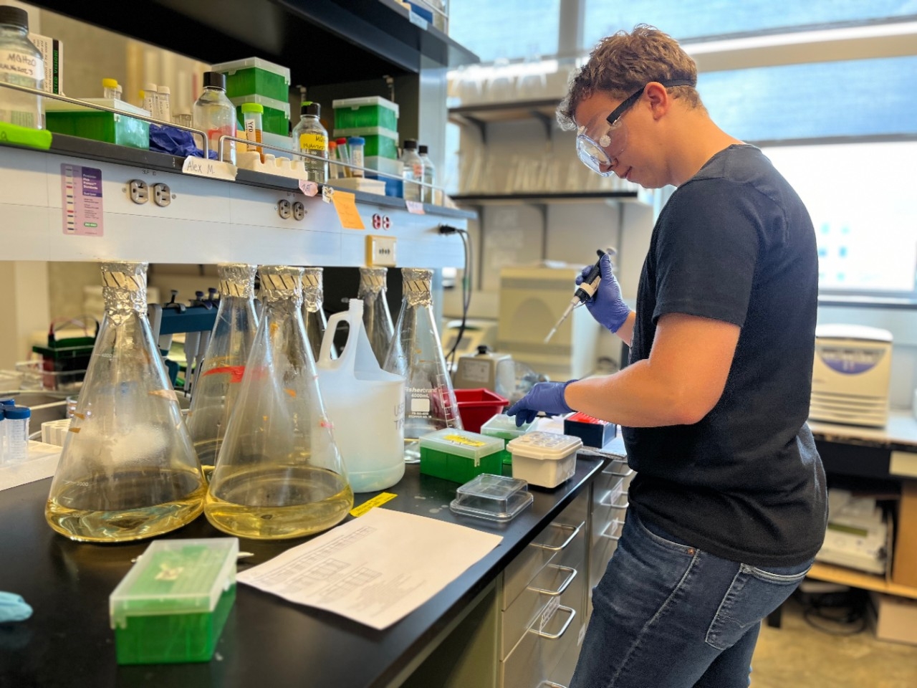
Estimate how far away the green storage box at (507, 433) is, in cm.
130.8
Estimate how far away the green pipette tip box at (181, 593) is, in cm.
60.7
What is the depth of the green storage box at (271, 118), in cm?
133.9
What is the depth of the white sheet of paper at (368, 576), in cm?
80.1
